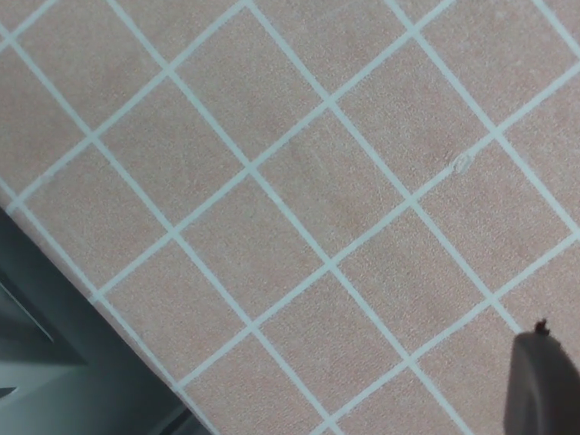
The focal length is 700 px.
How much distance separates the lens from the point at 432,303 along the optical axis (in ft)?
0.893

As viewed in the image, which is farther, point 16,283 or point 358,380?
point 16,283

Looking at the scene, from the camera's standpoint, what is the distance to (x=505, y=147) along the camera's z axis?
0.262 meters

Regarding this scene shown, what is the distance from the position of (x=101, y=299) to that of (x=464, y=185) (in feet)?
0.497

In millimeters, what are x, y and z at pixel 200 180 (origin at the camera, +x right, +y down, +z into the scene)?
(-35, -15, 276)

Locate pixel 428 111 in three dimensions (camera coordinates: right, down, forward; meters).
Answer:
(0.052, -0.040, 0.263)

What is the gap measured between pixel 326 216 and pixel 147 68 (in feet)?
0.298

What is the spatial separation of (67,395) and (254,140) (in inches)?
12.92

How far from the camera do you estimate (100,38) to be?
0.273 m

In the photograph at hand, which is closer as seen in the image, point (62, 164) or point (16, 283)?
point (62, 164)

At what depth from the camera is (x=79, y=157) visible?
0.280m

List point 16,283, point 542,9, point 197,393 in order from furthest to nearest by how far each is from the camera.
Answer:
point 16,283
point 197,393
point 542,9

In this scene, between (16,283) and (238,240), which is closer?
(238,240)

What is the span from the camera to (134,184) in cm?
27.9

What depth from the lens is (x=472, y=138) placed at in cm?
26.3

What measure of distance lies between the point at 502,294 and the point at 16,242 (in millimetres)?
387

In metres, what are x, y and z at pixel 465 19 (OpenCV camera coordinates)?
(0.065, -0.073, 0.258)

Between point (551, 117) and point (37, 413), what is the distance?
39.9 cm

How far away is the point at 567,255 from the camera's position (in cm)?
26.4

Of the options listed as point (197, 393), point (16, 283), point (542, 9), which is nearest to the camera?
point (542, 9)

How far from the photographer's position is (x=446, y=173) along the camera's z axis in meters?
0.265

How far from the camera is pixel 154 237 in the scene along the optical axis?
28.0 centimetres

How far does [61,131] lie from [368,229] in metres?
0.128
